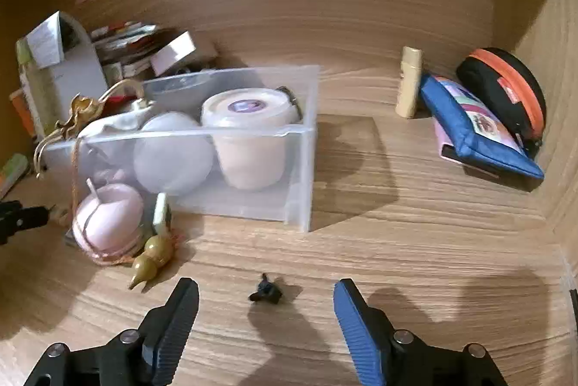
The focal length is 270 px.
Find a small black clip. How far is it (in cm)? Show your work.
Position in the image: (266, 291)
Endpoints: (257, 286), (280, 300)
Apparent size = √((280 - 257)² + (300 - 286)²) = 27 px
True size ≈ 1.5 cm
Distance from the camera = focal length × true size / apparent size = 270 × 1.5 / 27 = 15.0 cm
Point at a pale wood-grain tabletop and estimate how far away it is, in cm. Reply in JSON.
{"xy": [419, 258], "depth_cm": 16.0}
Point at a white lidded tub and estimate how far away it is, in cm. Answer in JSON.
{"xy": [251, 162], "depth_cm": 15.7}
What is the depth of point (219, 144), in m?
0.15
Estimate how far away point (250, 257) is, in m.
0.17
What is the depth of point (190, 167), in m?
0.17
